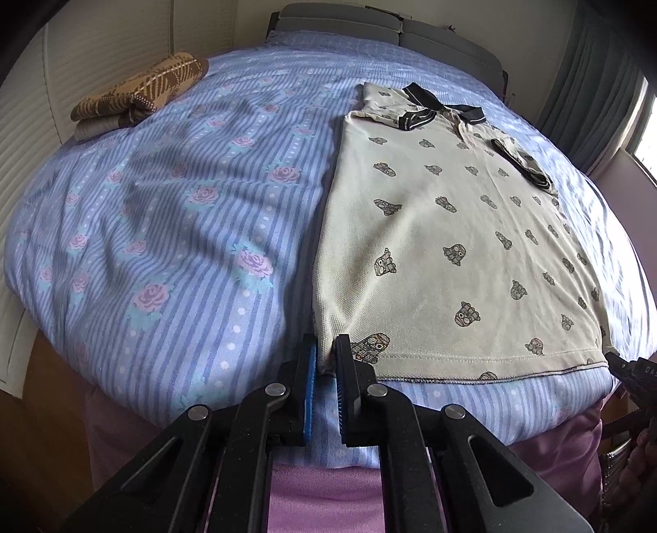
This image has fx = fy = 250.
In this picture, how far from the camera is the cream polo shirt near x=444, y=230? Give it in cm.
Answer:
Approx. 18.1cm.
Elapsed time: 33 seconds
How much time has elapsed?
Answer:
33 seconds have elapsed.
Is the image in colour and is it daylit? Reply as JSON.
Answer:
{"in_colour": true, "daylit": true}
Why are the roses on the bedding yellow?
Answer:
They're pink, not yellow.
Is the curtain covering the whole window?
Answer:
No, part of the bright window is uncovered at the right.
